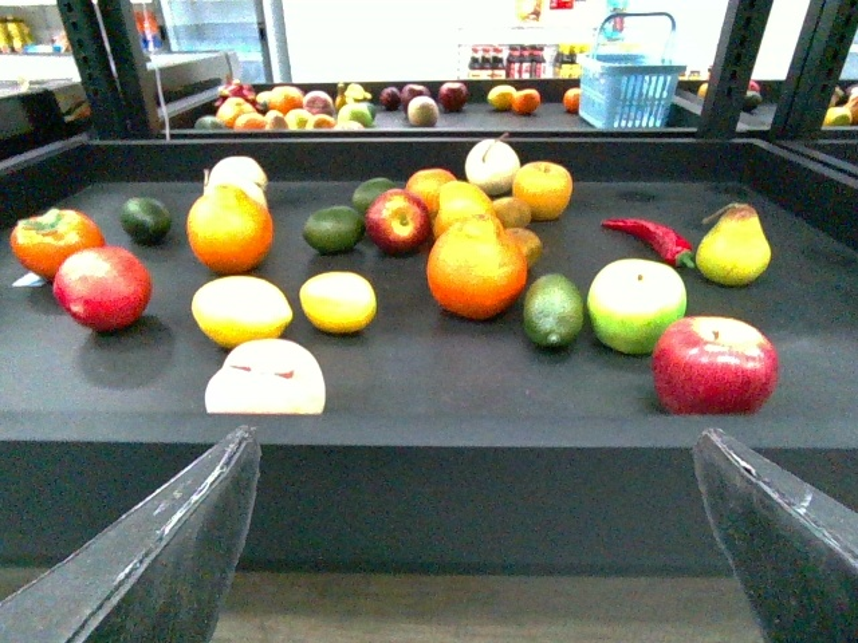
If a tool sits on the right side of the red apple @ (x=713, y=362) in the camera's view and pushes it sideways, will the red apple @ (x=713, y=362) move away from the gripper?
[1] yes [2] no
=> [2]
Which way should the gripper drift, left or right, to bump into the red apple @ (x=713, y=362)?
[1] right [2] left
=> [1]
Which direction of camera yaw, left or right, would take the green-white apple @ (x=636, y=298) farther from the middle of the image?
[1] right [2] left
=> [2]
If the gripper pushed the green-white apple @ (x=636, y=298) sideways away from itself, which way would the green-white apple @ (x=636, y=298) slide, left or right, from the camera's view?
[1] left [2] right
=> [2]
